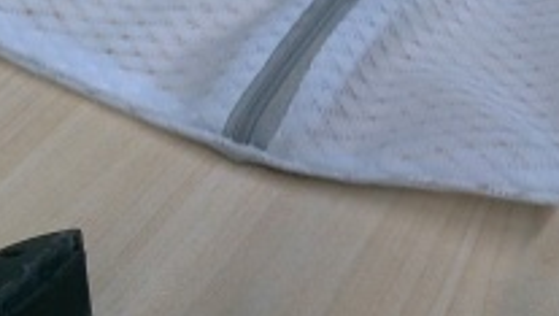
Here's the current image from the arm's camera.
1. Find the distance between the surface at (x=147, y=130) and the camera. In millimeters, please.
Around 153 mm
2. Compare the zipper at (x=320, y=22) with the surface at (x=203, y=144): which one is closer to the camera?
The surface at (x=203, y=144)
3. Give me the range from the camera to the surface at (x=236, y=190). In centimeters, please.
Around 14.2 cm
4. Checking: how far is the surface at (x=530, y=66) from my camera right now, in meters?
Around 0.169 m
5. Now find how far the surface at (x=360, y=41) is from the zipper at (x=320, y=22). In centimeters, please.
Around 1.3 cm
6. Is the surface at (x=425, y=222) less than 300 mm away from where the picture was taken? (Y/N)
Y
